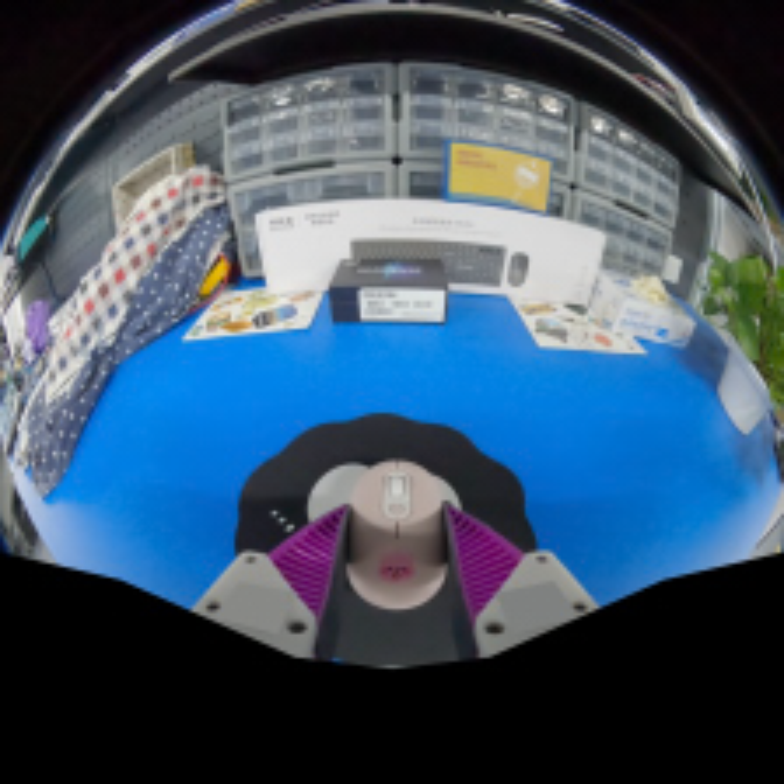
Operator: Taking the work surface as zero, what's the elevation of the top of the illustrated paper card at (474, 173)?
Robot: It reaches 22.7 cm.
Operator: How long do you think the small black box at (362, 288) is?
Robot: Approximately 14.1 cm.
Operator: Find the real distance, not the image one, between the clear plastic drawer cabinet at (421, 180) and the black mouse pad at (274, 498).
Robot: About 45.5 cm.
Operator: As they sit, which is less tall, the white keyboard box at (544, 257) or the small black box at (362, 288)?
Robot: It's the small black box.
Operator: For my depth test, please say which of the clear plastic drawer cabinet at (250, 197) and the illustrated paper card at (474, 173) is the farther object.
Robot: The clear plastic drawer cabinet, by depth.
